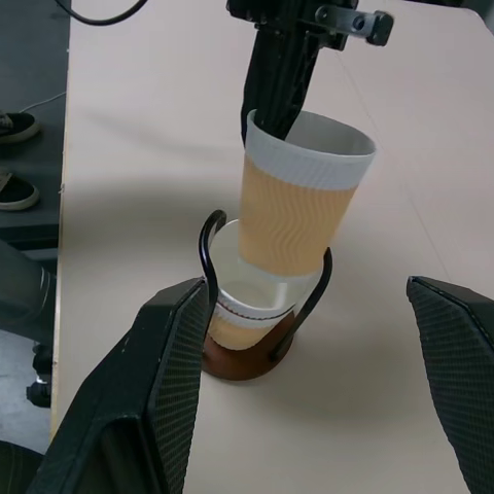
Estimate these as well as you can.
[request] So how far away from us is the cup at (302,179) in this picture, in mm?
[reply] 198 mm
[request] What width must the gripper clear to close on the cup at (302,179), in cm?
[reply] 5.9 cm
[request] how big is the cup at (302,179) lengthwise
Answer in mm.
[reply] 95 mm
